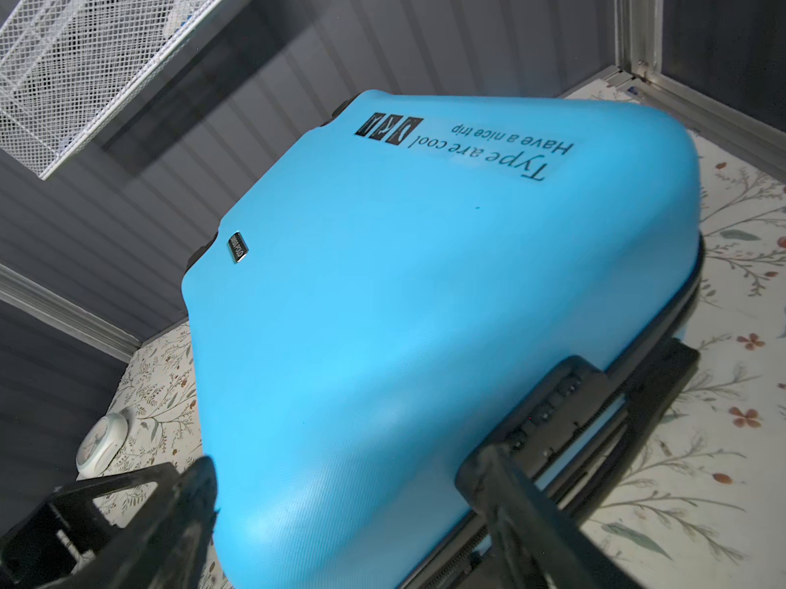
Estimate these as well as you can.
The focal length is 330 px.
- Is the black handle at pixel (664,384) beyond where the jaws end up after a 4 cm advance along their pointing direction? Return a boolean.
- true
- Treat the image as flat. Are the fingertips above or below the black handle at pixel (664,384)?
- below
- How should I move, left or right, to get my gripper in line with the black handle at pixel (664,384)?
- right
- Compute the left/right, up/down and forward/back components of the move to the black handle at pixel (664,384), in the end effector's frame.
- 18.7 cm right, 4.9 cm down, 8.7 cm forward
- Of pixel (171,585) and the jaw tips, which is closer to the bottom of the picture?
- pixel (171,585)
